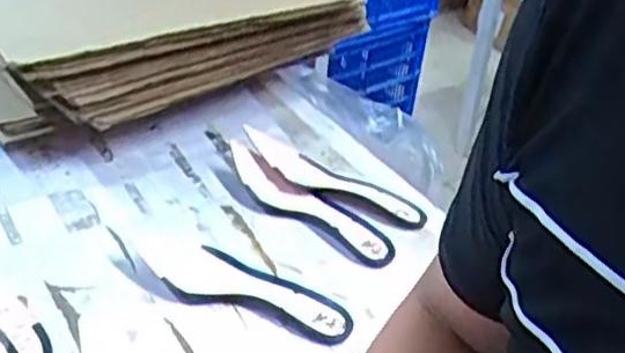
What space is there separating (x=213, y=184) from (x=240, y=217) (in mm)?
100

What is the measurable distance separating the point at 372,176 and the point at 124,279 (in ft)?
1.140

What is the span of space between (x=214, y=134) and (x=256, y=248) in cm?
25.1

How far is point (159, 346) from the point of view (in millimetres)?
782

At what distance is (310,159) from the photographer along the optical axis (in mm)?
1062

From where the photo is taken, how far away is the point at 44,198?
0.954 metres

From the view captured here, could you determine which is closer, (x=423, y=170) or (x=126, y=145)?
(x=126, y=145)

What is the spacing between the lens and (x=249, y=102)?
4.072 feet

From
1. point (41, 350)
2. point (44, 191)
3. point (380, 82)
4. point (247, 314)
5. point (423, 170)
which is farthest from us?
point (380, 82)

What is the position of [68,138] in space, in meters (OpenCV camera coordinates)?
(-0.312, -0.049, 1.041)

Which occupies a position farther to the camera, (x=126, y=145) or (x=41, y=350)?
(x=126, y=145)

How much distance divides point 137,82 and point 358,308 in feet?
1.313

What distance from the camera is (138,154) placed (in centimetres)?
103.8

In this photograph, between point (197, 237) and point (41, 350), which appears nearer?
point (41, 350)

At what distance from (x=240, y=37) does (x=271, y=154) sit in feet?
0.536

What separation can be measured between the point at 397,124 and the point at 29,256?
89.2cm

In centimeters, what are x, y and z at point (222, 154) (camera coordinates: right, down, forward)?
(-11.7, -2.9, 106.2)

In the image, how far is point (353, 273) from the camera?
0.887m

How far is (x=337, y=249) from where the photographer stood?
90.2 cm

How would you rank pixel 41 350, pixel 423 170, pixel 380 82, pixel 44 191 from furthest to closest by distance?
pixel 380 82 → pixel 423 170 → pixel 44 191 → pixel 41 350

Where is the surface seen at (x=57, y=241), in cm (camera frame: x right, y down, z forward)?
(-28.5, 7.2, 90.8)

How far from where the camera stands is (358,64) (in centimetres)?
183.1

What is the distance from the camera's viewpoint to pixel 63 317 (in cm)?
80.2
